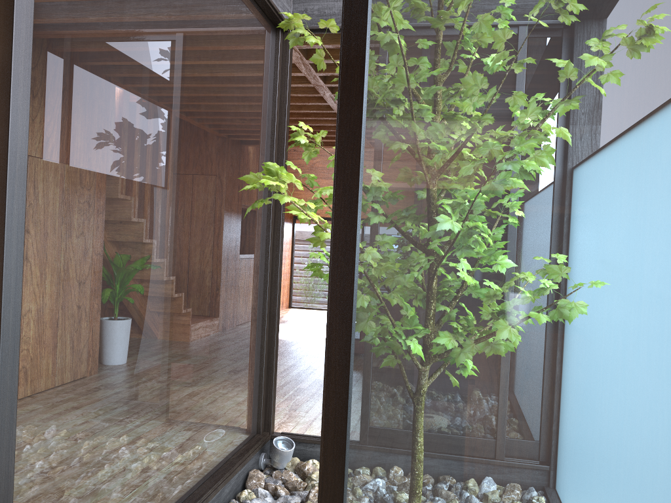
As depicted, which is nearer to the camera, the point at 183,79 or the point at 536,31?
the point at 536,31

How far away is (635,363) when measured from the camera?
1003 millimetres

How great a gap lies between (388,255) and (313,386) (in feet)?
11.6

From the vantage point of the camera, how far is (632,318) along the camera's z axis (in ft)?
3.29

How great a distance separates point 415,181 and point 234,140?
1.79 m

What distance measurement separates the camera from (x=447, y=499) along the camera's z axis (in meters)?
1.06

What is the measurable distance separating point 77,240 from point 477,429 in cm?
118

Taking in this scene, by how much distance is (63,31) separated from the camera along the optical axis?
151cm

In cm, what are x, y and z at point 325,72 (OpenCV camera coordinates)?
(-14, -128, 408)

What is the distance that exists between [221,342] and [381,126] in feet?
5.97

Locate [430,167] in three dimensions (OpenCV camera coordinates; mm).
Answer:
(157, -161, 1066)

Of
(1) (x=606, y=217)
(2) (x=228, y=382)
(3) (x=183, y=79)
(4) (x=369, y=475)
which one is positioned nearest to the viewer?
(1) (x=606, y=217)

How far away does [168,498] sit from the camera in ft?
7.30

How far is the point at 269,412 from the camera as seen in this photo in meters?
3.26

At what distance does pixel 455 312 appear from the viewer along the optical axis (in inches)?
41.7

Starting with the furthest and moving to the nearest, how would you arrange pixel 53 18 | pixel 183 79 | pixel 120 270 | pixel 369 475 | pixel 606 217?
1. pixel 183 79
2. pixel 120 270
3. pixel 53 18
4. pixel 369 475
5. pixel 606 217

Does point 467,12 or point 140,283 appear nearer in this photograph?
point 467,12

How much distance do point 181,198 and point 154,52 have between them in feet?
1.73

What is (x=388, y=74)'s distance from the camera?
42.5 inches

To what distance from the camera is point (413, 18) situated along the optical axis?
3.51 ft

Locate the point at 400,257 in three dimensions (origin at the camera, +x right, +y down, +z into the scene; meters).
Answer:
(0.10, 0.00, 1.08)

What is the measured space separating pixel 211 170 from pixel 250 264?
677 mm

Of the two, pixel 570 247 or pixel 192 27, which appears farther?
pixel 192 27
